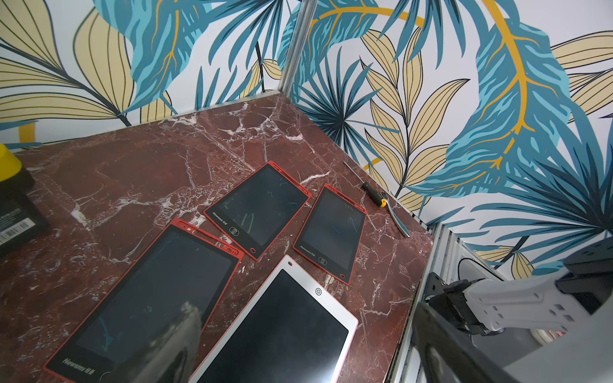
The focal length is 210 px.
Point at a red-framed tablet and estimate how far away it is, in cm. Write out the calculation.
Position in the image: (258, 208)
Edges: (235, 186), (284, 228)
Size in the image = √((284 − 235)² + (228 − 186)²) = 65 px
Actual size ≈ 14.5 cm
Distance = focal length × actual size / size in the image = 210 × 14.5 / 65 = 46.8 cm
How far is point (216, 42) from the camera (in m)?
0.54
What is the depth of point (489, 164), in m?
0.57
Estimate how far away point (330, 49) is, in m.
0.70
